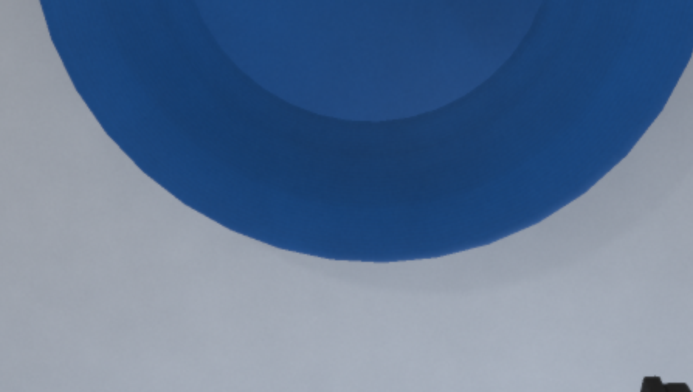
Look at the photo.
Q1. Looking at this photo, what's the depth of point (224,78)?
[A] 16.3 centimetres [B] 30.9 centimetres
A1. [B]

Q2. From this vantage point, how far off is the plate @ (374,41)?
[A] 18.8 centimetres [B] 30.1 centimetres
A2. [B]

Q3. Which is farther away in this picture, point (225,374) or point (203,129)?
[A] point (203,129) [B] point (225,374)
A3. [B]

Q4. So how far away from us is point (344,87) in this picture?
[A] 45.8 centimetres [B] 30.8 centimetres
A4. [B]

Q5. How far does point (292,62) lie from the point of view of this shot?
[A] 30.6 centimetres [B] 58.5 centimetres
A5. [A]

